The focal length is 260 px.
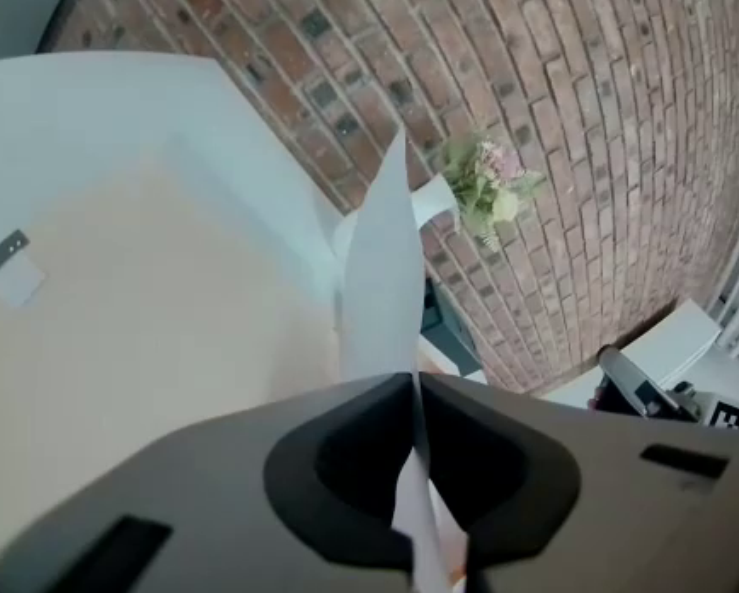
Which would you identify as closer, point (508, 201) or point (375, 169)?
point (508, 201)

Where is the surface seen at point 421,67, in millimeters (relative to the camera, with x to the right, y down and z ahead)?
(77, -389, 329)

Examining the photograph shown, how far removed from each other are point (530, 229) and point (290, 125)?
605mm

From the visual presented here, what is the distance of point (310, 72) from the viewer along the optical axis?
1.117 feet

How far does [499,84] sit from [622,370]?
1.640 feet

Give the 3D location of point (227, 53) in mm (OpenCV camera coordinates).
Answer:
(-269, -401, 310)

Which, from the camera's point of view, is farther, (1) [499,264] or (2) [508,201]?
(1) [499,264]

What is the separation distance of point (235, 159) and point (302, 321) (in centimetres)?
23.2

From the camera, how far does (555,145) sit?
410 mm

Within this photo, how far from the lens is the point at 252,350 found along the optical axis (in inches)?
8.52

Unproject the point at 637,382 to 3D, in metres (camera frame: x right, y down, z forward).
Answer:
(0.259, 0.101, 0.176)

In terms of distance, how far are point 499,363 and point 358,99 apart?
1.099 metres

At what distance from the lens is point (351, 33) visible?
0.294 meters

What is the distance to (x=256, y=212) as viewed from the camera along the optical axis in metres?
0.300

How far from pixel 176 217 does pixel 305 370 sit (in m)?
0.184

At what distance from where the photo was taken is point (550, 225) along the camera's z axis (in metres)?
0.558

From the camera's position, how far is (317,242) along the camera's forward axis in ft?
1.243

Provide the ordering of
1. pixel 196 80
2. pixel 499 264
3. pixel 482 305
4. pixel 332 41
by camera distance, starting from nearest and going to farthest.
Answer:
pixel 196 80
pixel 332 41
pixel 499 264
pixel 482 305

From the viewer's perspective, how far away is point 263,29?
286 mm

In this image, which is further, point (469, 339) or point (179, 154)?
point (469, 339)

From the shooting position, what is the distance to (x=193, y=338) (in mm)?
178

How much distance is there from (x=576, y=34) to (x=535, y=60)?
11.9cm

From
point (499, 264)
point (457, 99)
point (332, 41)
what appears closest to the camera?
point (332, 41)
